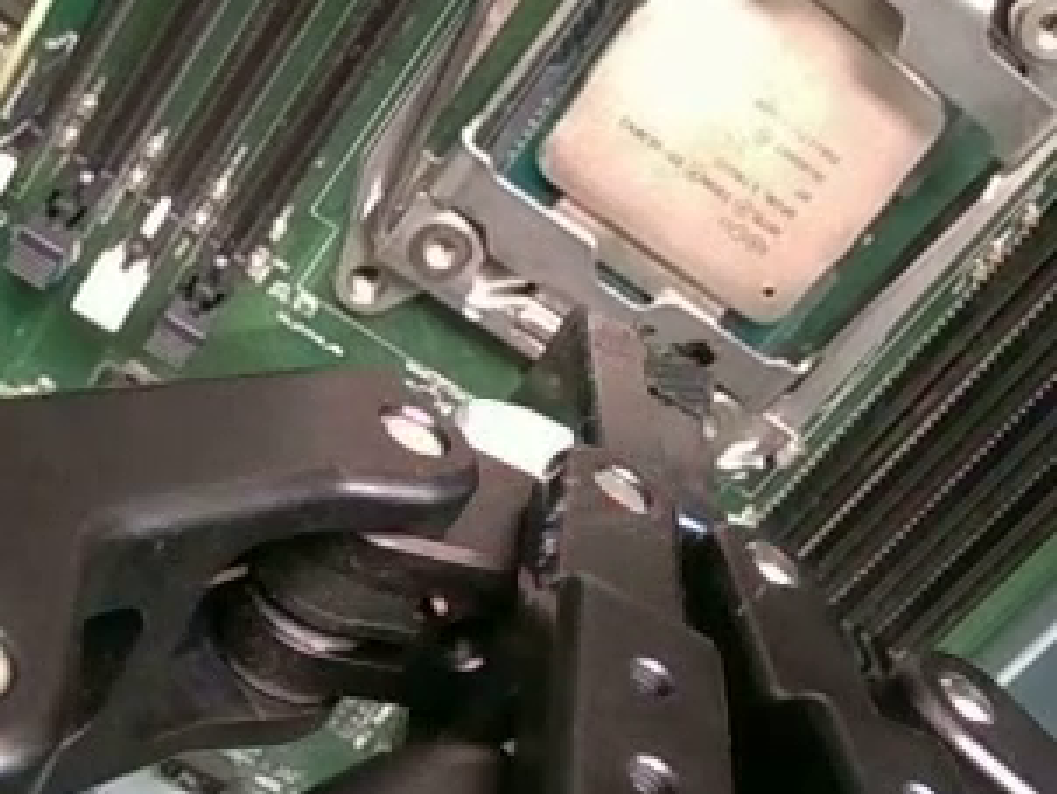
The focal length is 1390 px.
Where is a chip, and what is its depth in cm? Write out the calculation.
Location: (740, 134)
Edge pixels: (613, 39), (865, 233)
Span in pixels = √((865 − 613)² + (233 − 39)²) = 318 px
Real span ≈ 4.3 cm
Depth = focal length × real span ÷ span in pixels = 1390 × 4.3 ÷ 318 = 18.8 cm
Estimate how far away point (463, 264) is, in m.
0.189
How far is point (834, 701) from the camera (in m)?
0.103
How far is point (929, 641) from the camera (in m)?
0.226
